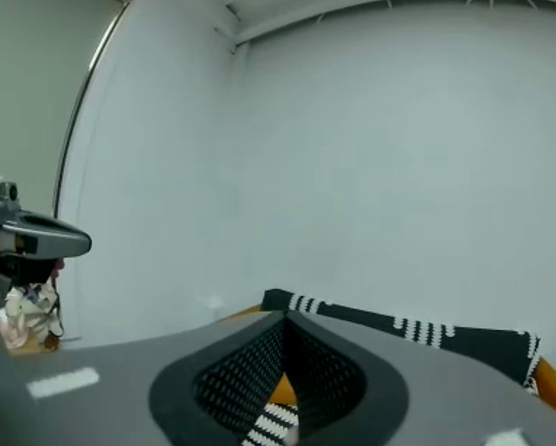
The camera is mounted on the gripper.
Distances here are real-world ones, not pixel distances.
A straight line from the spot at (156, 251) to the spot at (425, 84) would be 7 ft long.
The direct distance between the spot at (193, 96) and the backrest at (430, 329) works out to 7 ft.
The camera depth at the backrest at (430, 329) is 3 ft.
